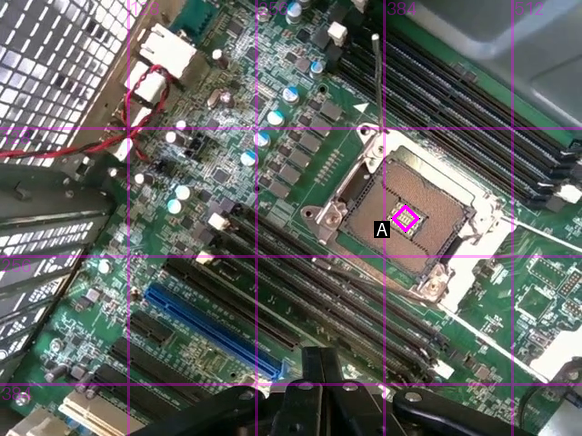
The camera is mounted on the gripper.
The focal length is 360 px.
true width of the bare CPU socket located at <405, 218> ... 5.8 cm.
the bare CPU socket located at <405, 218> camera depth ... 20.5 cm.
